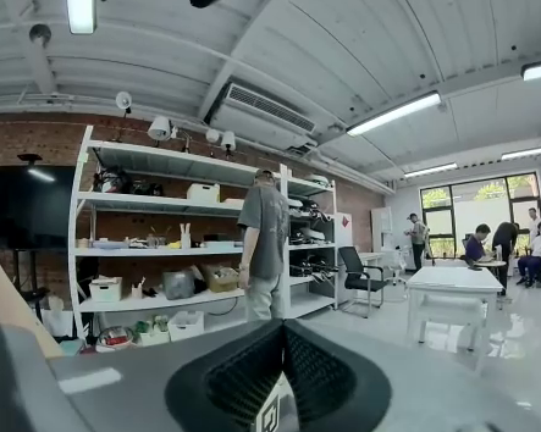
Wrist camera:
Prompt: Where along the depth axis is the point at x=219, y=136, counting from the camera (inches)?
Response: 72.4 in.

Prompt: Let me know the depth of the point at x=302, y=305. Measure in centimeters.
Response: 226.3 cm.

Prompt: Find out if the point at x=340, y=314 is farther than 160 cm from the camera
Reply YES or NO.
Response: YES.

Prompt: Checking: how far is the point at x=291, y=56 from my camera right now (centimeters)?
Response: 152.0 cm.

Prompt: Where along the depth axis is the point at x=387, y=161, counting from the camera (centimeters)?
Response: 349.1 cm.

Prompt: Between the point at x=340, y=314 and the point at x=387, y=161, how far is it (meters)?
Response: 3.262 m.

